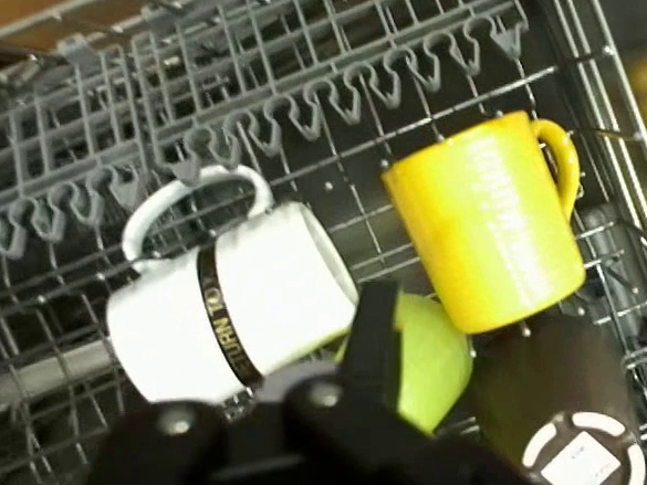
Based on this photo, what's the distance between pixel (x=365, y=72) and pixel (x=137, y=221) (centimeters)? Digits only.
18.7
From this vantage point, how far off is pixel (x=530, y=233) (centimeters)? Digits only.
41.2
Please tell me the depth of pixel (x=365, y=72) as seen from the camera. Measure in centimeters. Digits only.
38.4
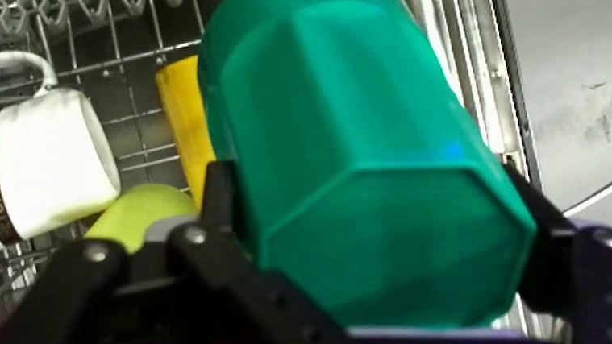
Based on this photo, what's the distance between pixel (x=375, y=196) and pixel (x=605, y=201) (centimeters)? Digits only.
118.8
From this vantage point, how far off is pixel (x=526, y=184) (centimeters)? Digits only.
15.4
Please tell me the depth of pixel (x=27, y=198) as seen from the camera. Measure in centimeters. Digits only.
33.4
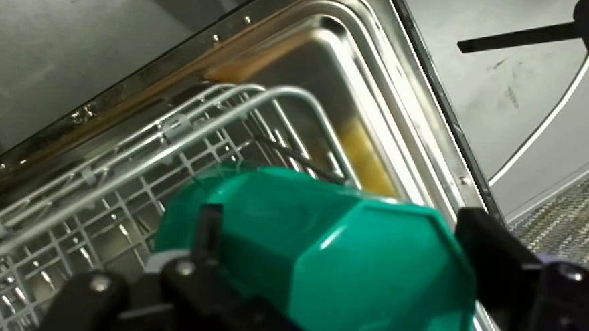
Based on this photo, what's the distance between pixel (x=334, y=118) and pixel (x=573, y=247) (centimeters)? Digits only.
108.3
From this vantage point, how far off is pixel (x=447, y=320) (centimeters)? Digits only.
14.4
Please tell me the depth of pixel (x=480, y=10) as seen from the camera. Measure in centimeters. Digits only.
106.7
